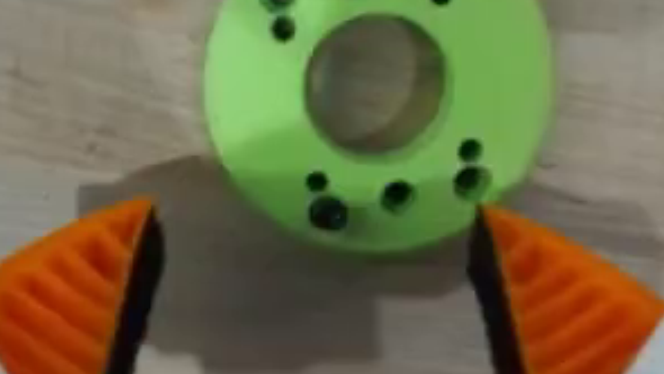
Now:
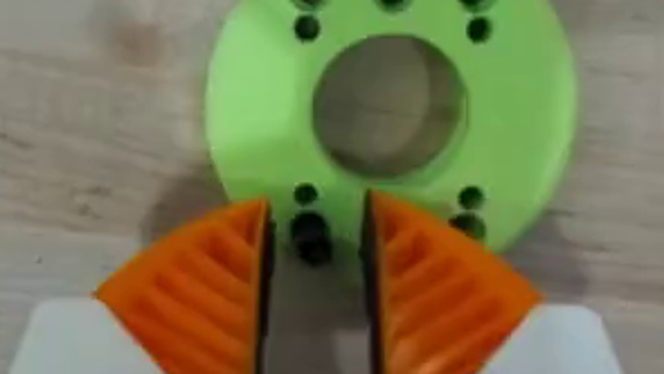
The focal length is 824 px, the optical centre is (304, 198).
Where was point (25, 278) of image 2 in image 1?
[34, 212]
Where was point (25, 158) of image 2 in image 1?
[38, 97]
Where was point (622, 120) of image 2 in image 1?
[606, 78]
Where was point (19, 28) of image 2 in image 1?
out of view
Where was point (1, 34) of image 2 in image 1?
out of view
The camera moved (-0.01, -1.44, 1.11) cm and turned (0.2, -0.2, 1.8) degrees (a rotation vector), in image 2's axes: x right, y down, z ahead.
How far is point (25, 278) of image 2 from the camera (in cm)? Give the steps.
Match in image 1: (34, 212)
Lens distortion: small
With the camera's turn undone = (34, 212) rotated by (-0.2, 0.2, -1.8) degrees = (38, 223)
Disparity in y = 223 − 278 = -55 px
Pixels from centre = 223 − 198 = 25 px
Depth = (focal length × move down − pixels from centre × move ahead) / disparity = (824 × (-1.44) − 25 × 1.11) / (-55) = (-1186.56 − 27.75) / (-55) = -1214.31 / (-55) = 22.1 cm
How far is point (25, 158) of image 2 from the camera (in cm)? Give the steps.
Match in image 1: (38, 97)
Lens distortion: small
With the camera's turn undone = (38, 97) rotated by (-0.2, 0.2, -1.8) degrees = (38, 108)
Disparity in y = 108 − 158 = -50 px
Pixels from centre = 108 − 198 = -90 px
Depth = (focal length × move down − pixels from centre × move ahead) / disparity = (824 × (-1.44) − (-90) × 1.11) / (-50) = (-1186.56 − (-99.9)) / (-50) = -1086.66 / (-50) = 21.7 cm
